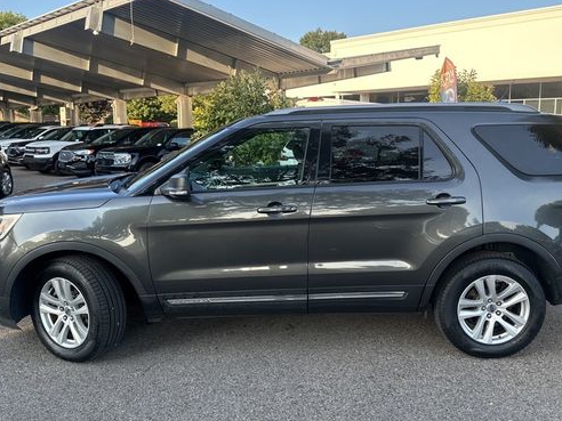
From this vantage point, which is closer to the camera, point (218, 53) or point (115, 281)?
point (115, 281)

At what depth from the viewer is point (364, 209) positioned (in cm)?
379

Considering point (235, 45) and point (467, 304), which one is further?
point (235, 45)

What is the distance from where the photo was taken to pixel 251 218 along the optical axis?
3.80 metres

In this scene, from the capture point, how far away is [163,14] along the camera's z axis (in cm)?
1594

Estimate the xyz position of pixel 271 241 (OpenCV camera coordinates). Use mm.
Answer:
(-66, 212, 3822)

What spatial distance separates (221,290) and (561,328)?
9.19ft

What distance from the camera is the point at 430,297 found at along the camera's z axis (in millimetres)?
3943

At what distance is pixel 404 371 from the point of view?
3781 mm

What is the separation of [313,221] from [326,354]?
102cm

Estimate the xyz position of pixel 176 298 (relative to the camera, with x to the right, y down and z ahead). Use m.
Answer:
(-0.73, 0.61, 3.91)

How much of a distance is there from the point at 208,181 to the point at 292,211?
688 millimetres

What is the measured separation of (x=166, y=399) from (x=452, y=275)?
2.11 meters

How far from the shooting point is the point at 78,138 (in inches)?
733

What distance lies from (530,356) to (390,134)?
1.91m

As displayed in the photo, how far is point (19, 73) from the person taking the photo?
91.3 ft

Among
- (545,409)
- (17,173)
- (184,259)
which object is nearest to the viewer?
(545,409)

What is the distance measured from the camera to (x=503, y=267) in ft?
12.6

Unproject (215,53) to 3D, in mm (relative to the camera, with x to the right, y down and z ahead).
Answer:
(-2466, -5934, 20728)

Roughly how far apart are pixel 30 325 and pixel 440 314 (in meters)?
3.34

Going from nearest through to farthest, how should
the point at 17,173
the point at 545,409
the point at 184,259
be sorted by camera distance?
the point at 545,409 < the point at 184,259 < the point at 17,173

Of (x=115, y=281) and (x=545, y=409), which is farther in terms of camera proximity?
(x=115, y=281)

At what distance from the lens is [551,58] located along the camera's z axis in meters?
29.8
